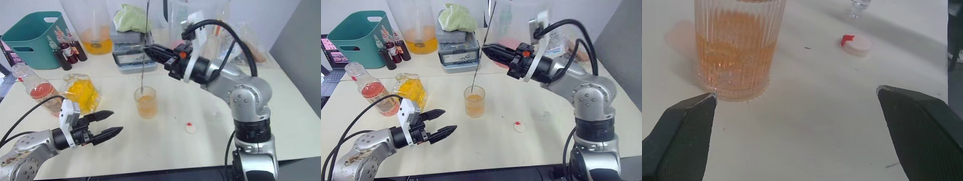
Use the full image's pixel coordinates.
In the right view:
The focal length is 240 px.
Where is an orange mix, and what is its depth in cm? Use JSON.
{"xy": [735, 45], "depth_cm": 17.7}
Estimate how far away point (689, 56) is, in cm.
24.2
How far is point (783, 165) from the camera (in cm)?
17.4
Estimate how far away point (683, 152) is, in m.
0.068
